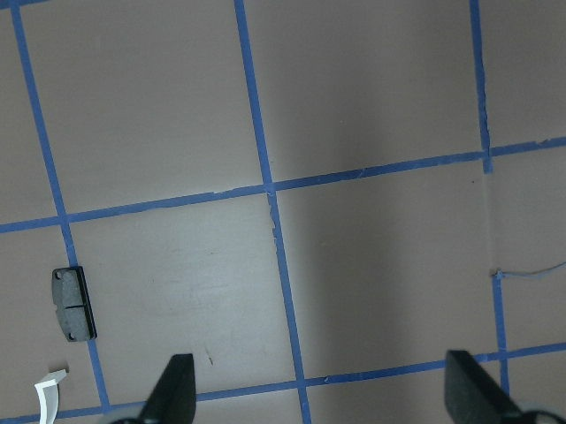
How long would a straight line from the spot at 504,217 to the spot at 302,364 be? (in mm) Just the number.
288
Could you estimate how far the spot at 324,173 is from the camera? (in mm) Just the number.
457
From where this photo was taken, how far away is the spot at 504,217? (in mm) Just the number.
461
Depth reading at the spot at 302,364? (in mm) Just the number.
491
What distance is the spot at 9,237 from the camera at? (in mm) Just the number.
473
Camera-to-spot at 271,22 range? (in mm) Just the number.
435
How much distance separates the camera from the spot at 44,145? (in mm) Just the number.
457
From where this photo was taken, how far away is the spot at 152,303? (in mm) Just the number.
482
